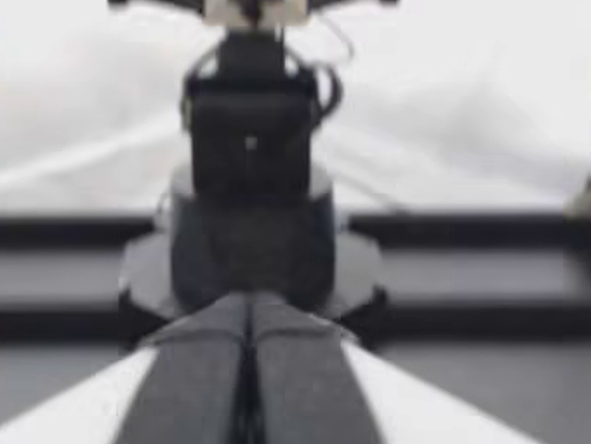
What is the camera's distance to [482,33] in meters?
1.039

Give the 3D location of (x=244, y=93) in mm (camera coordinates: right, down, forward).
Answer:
(-34, -86, 748)

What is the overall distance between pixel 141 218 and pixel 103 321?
0.561ft

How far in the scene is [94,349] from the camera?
2.520 ft

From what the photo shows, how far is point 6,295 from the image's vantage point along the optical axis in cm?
84.5

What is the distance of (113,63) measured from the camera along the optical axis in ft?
3.487

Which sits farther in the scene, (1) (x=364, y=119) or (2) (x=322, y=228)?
(1) (x=364, y=119)

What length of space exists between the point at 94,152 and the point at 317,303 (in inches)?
15.49

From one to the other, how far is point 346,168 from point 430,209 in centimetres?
15.3

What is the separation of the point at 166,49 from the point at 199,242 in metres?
0.356

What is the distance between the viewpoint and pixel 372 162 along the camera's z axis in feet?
3.566

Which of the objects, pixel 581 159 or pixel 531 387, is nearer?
pixel 531 387

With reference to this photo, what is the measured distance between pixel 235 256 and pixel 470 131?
0.388 m

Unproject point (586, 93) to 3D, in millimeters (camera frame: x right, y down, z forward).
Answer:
(269, -119, 1039)

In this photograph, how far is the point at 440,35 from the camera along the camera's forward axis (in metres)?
1.043

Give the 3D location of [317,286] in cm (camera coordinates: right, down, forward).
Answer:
(1.5, 4.6, 78.8)

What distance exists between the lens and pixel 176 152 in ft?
3.612

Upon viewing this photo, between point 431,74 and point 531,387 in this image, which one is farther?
point 431,74

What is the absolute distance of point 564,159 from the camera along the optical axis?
3.402 ft

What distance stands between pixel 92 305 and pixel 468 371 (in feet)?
0.887

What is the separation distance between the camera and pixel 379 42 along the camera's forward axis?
105.2cm
